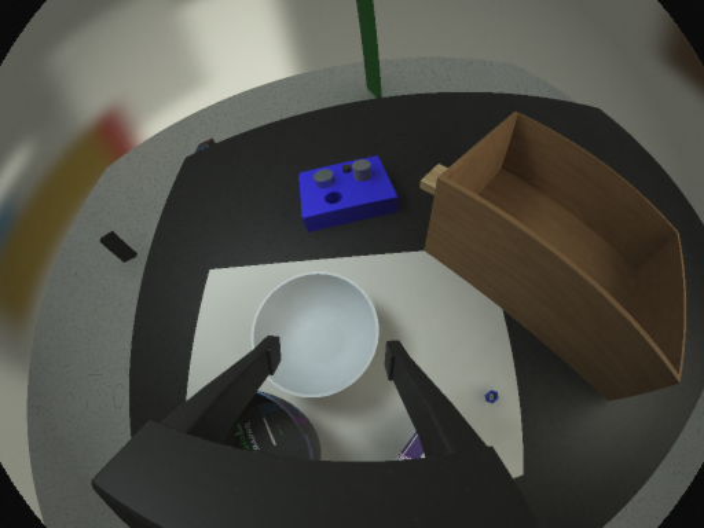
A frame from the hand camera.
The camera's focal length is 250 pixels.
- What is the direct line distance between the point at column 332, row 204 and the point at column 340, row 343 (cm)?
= 18.4
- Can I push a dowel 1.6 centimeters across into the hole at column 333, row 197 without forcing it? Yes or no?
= Yes
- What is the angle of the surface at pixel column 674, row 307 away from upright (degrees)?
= 0
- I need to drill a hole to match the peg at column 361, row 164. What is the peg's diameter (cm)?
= 2.7
